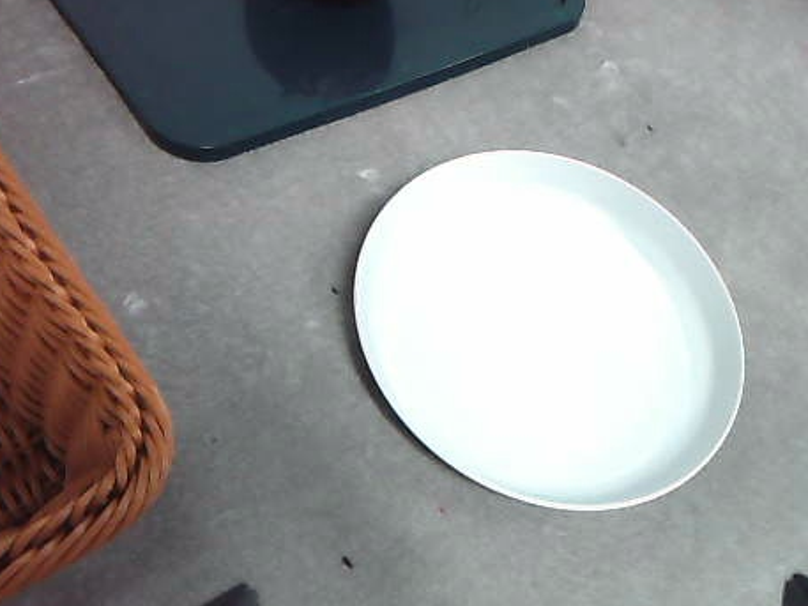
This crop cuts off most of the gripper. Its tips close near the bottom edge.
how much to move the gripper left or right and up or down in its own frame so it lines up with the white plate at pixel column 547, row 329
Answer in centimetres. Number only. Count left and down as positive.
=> -1.0, 2.6
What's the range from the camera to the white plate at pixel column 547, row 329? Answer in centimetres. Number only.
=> 37.9
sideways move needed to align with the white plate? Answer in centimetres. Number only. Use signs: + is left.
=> -1.0
